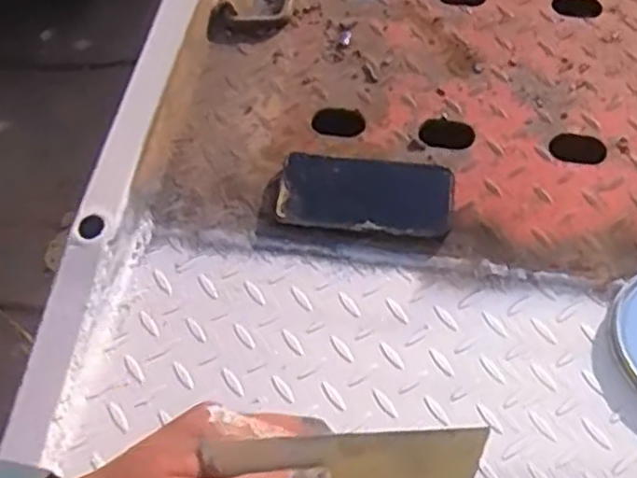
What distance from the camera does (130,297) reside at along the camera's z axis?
66.5cm

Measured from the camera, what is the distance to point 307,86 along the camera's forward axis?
0.769 metres

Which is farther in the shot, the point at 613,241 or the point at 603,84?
the point at 603,84

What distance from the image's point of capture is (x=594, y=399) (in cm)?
59.3

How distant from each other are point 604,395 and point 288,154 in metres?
0.357

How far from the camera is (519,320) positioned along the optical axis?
631 mm

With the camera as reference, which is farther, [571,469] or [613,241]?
[613,241]

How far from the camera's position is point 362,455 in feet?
1.151

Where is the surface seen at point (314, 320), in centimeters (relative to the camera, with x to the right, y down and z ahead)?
(-0.3, 7.0, 64.0)

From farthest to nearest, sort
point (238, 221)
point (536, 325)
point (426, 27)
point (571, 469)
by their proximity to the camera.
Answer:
point (426, 27), point (238, 221), point (536, 325), point (571, 469)

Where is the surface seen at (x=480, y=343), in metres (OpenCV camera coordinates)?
(0.137, 0.087, 0.622)

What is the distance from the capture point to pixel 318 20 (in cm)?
81.6

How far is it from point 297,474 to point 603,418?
13.32 inches

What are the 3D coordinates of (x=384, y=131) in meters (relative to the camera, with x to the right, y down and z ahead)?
(0.067, -0.108, 0.732)

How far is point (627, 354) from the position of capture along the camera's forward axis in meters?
0.608

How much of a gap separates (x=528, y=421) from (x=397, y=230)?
19.9cm

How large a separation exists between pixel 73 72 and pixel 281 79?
5.192ft

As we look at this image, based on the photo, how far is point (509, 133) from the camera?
2.366ft

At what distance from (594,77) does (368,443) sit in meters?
0.546

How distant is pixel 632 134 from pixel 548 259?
0.168m

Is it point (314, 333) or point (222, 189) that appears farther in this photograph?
point (222, 189)

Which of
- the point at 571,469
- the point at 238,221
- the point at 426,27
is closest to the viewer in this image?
the point at 571,469

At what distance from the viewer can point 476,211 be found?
68.4 cm
